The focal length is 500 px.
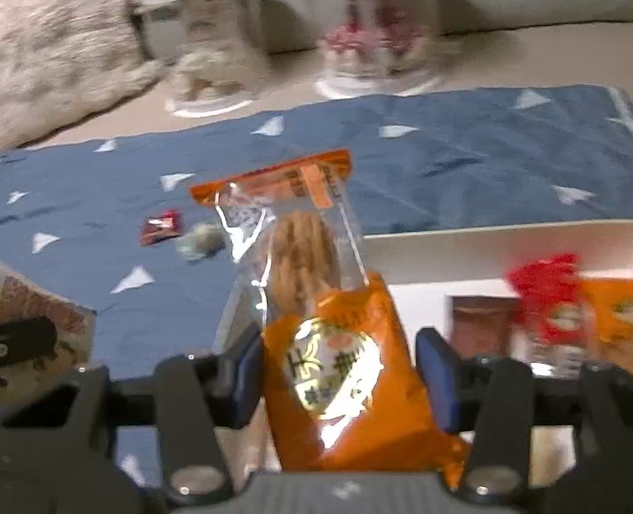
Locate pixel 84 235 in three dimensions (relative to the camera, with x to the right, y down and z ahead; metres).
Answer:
(-0.282, -0.022, 0.558)

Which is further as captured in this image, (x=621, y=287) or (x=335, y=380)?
(x=621, y=287)

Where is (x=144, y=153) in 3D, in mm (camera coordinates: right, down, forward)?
(-243, -141, 659)

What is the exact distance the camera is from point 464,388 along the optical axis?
0.09 meters

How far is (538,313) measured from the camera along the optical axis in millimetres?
321

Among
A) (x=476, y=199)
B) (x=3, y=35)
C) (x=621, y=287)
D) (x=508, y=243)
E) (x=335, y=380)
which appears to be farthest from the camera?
(x=3, y=35)

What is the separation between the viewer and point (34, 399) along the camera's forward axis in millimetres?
77

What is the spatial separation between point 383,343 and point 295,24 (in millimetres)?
837

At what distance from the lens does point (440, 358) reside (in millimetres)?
104

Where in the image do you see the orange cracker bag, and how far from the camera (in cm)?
(340, 370), 12.2 cm

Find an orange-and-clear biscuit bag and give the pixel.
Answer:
(333, 337)

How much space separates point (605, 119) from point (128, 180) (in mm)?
604

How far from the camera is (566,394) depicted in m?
0.08

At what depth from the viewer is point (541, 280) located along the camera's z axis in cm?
34.3

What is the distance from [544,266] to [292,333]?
0.29 m

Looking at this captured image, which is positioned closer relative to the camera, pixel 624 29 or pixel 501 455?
pixel 501 455

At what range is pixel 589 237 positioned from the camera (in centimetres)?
35.0

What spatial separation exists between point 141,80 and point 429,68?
0.53m

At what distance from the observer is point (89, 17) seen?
0.74 meters
